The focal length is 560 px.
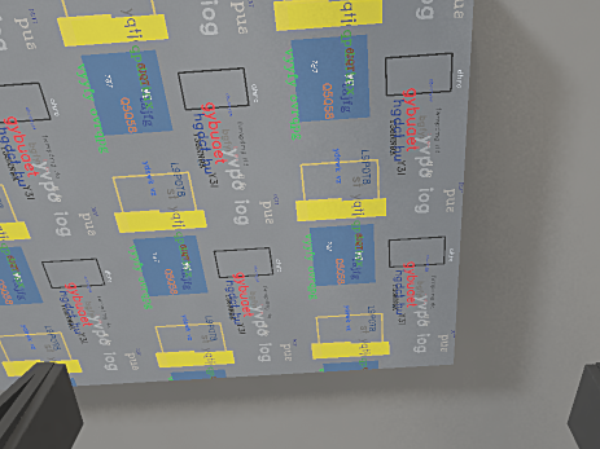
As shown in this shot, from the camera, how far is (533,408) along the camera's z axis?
294 millimetres

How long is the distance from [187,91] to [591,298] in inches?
8.07

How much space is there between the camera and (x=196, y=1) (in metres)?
0.178

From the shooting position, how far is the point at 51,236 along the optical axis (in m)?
0.218

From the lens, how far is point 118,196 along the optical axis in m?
0.209

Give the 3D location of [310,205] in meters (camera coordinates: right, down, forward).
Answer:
(0.004, -0.007, 0.208)

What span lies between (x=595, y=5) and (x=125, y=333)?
8.75 inches

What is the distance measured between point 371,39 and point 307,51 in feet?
0.067

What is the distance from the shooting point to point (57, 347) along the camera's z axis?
0.244 metres

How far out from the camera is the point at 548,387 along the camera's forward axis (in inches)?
11.31

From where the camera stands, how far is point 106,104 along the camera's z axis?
194 mm

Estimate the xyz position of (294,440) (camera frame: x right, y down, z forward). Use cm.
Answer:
(-0.3, 12.2, 31.2)

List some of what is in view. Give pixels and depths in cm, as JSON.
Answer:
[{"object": "book", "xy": [193, 172], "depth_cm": 20.4}]

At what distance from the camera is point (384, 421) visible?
0.993 feet
